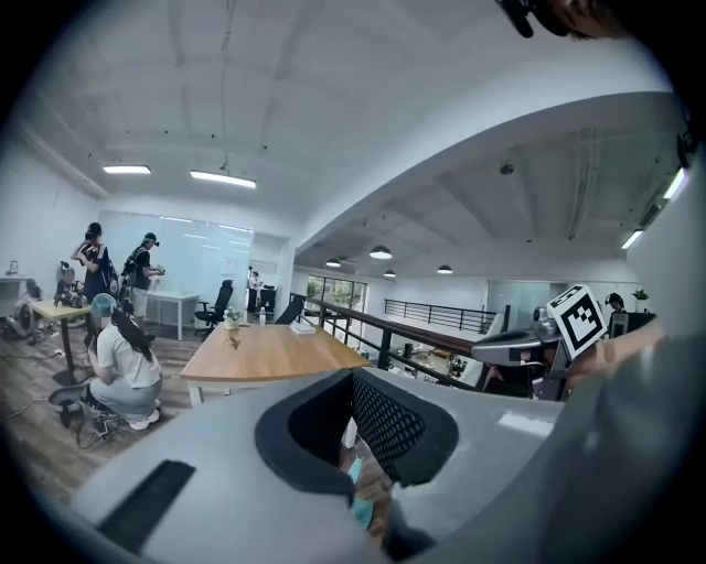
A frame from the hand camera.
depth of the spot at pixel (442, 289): 659.4 cm
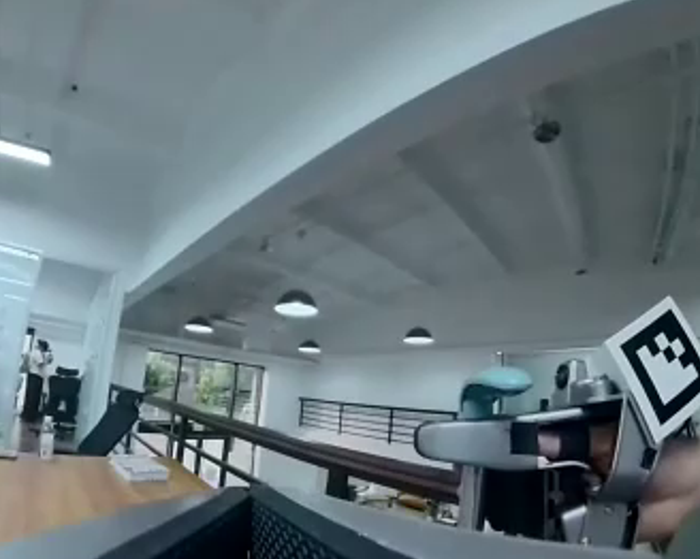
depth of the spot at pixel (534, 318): 580.1 cm
